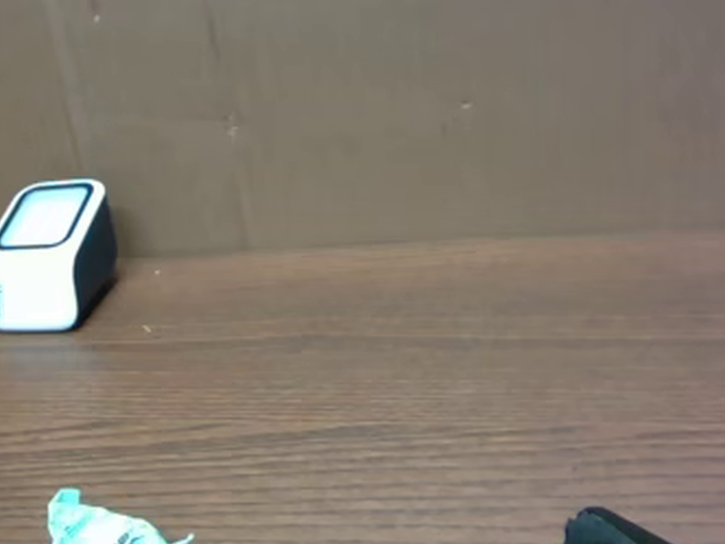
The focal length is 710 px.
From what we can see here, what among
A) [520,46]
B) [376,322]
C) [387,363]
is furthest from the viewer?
[520,46]

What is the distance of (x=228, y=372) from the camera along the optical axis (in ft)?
1.540

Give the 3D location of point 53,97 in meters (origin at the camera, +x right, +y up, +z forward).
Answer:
(-0.279, 0.160, 0.605)

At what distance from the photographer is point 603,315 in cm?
50.6

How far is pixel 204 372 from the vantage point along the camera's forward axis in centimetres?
47.1

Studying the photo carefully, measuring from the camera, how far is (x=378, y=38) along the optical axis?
0.567 meters

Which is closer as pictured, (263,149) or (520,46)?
(520,46)

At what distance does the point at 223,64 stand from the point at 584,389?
372mm

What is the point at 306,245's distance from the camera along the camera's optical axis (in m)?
0.650

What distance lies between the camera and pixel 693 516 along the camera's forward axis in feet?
1.129

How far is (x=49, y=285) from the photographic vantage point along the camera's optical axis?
0.515 m

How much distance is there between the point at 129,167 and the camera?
0.630 m

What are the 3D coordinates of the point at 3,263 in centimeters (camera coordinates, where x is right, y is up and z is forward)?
(-28.2, 0.7, 51.9)

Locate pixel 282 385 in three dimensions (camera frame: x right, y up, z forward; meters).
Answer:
(-0.052, -0.072, 0.451)

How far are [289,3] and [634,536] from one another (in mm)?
538

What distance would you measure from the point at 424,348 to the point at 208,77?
29.4cm

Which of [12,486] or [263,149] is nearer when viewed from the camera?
[12,486]

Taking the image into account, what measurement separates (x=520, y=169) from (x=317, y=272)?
0.182m

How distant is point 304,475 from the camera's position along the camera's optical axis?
0.376 meters

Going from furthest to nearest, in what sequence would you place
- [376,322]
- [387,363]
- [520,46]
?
[520,46], [376,322], [387,363]

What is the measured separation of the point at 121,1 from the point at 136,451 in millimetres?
378

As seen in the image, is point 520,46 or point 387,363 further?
point 520,46

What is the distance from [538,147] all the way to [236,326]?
10.95 inches
